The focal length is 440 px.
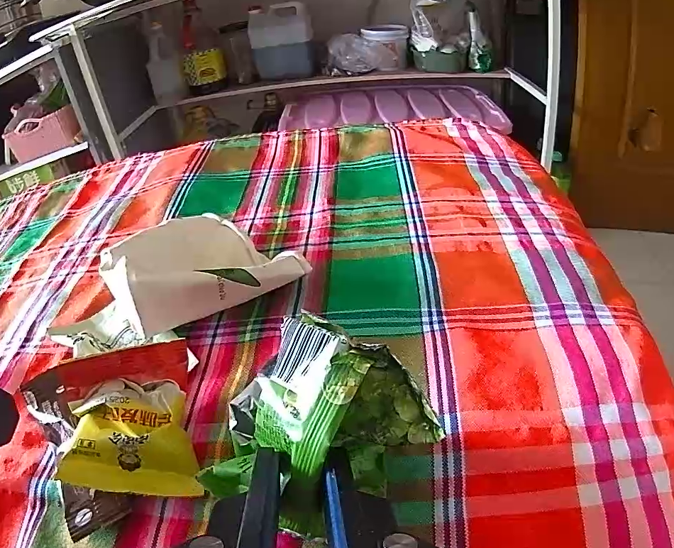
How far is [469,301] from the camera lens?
0.191m

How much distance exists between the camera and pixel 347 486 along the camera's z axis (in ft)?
0.303

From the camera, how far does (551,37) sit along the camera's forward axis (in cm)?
73.1

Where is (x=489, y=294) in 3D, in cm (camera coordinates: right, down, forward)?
(7.0, 0.7, 19.3)

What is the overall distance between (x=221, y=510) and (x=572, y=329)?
0.159 meters

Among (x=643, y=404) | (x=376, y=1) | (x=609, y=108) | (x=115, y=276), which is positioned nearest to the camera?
(x=643, y=404)

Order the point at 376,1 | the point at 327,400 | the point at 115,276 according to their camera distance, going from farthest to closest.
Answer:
the point at 376,1 → the point at 115,276 → the point at 327,400

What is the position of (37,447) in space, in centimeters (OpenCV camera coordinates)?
(-13.0, 7.0, 14.6)

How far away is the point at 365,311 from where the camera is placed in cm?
19.1

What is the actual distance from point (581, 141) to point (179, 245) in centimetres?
109.4

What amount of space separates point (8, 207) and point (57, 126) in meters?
0.588

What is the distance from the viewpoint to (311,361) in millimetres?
113

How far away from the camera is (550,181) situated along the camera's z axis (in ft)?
0.940

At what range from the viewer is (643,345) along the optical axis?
0.161 m

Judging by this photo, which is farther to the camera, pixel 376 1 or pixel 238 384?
pixel 376 1

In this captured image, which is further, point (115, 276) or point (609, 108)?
point (609, 108)

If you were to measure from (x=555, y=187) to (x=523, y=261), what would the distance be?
108 mm

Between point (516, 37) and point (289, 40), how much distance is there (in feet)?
1.954

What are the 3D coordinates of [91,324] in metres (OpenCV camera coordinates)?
(-0.130, 0.023, 0.206)

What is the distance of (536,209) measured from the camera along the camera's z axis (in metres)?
0.248

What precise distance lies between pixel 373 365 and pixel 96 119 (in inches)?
39.37

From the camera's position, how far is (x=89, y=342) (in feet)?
0.570

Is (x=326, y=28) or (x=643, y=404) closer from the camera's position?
(x=643, y=404)
